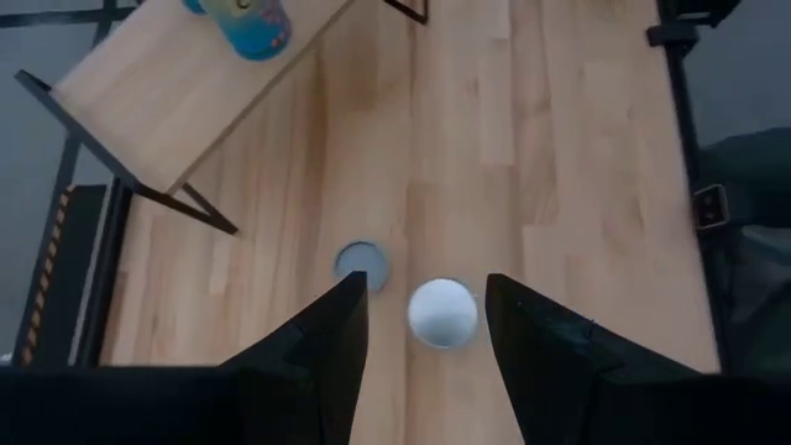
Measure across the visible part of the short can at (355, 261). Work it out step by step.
Physical size ≈ 6.4 cm
Edge pixels: (337, 254), (388, 273)
Apparent size = √((388 - 337)² + (273 - 254)²) = 54 px
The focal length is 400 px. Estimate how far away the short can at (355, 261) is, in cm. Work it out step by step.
Distance from the camera = focal length · physical size / apparent size = 400 · 6.4 / 54 = 47.4 cm
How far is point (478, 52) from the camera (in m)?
0.55
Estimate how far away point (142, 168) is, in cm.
39.3
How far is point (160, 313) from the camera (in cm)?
50.6
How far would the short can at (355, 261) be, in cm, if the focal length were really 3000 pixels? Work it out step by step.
Distance from the camera = focal length · physical size / apparent size = 3000 · 6.4 / 54 = 355.6 cm
